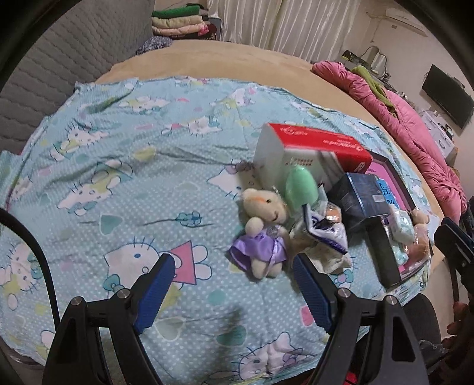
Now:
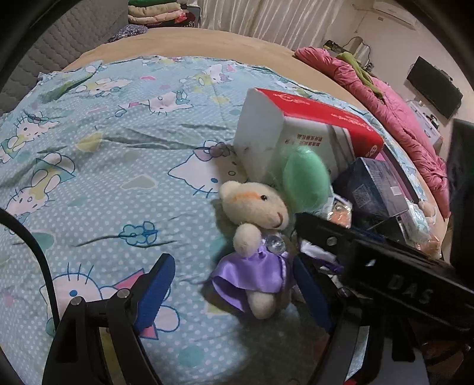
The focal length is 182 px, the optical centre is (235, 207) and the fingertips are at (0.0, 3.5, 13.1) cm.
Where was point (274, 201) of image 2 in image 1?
[274, 204]
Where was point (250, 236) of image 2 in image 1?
[255, 225]
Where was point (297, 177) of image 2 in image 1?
[294, 189]
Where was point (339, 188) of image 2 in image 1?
[332, 195]
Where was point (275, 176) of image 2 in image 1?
[280, 187]
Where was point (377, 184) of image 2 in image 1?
[359, 193]
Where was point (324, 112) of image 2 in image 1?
[318, 139]
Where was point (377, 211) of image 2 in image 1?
[358, 213]
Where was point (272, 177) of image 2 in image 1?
[277, 188]
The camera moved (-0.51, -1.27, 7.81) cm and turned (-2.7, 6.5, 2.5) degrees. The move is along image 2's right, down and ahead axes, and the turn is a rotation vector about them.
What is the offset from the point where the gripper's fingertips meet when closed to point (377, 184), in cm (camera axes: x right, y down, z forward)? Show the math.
Match in image 1: (359, 193)
Lens distortion: too large to triangulate
Estimated depth ≈ 14.5 cm
Right of the camera ≈ 14.8 cm
Down from the camera ≈ -2.3 cm
From the fingertips = (right, down, depth) − fingertips = (14.8, -2.3, 14.5) − (0.0, 3.5, 13.1) = (14.8, -5.8, 1.4) cm
Between the fingers? no
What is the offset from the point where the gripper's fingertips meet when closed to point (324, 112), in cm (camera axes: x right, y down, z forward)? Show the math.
Match in image 1: (318, 139)
Lens distortion: too large to triangulate
Estimated depth ≈ 14.7 cm
Right of the camera ≈ 8.9 cm
Down from the camera ≈ -9.5 cm
From the fingertips = (right, down, depth) − fingertips = (8.9, -9.5, 14.7) − (0.0, 3.5, 13.1) = (8.9, -13.0, 1.6) cm
Between the fingers? no
